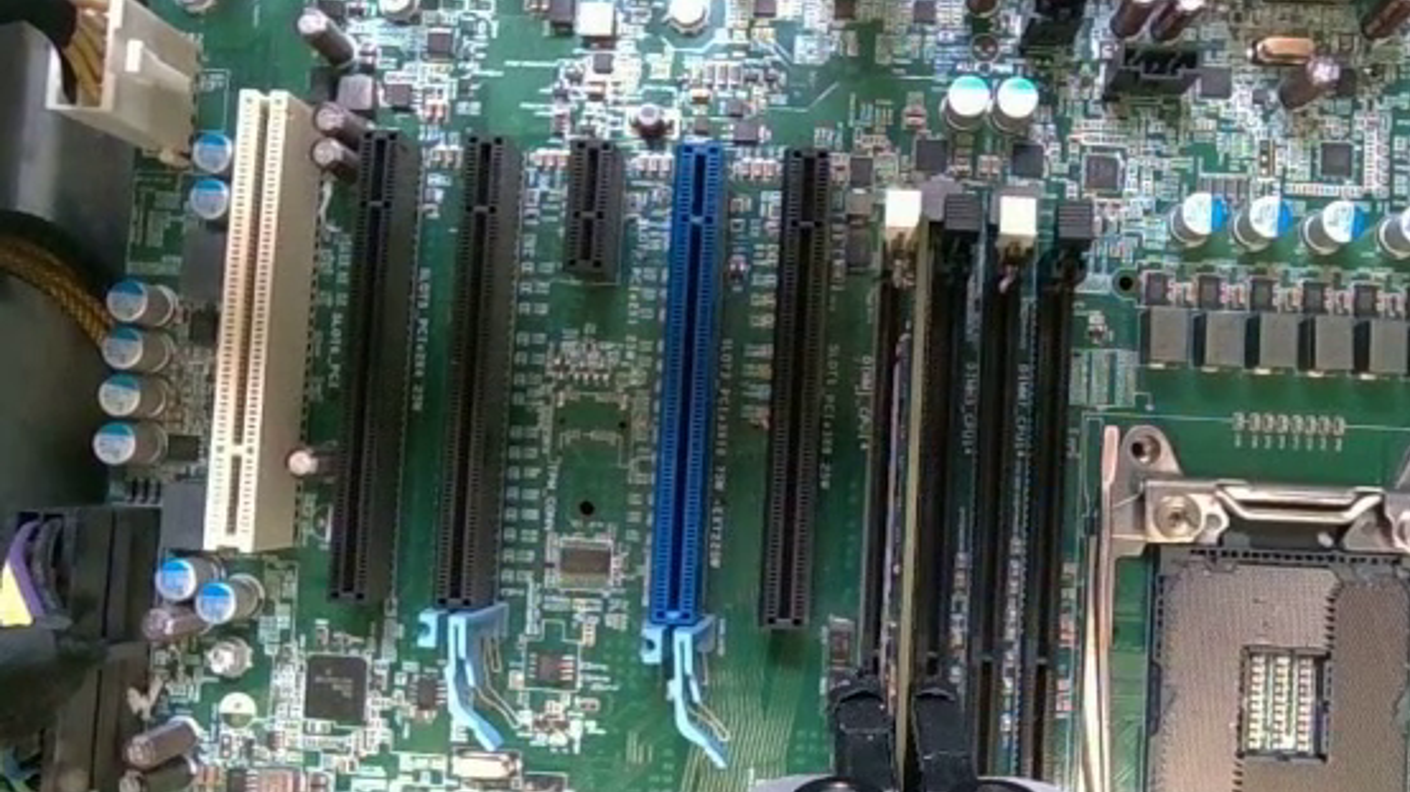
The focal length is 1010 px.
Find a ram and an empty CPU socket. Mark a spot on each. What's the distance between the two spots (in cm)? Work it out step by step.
Ram: pixel (894, 452), depth ≈ 19.2 cm
Empty CPU socket: pixel (1286, 668), depth ≈ 18.9 cm
Offset across the image ≈ 8.5 cm
Depth offset = 19.2 - 18.9 = 0.3 cm
Straight-line distance = √(offset across the image² + depth offset²) = √(8.5² + 0.3²) = 8.5 cm
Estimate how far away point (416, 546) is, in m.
0.194
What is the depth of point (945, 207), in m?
0.178
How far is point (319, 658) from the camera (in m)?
0.193
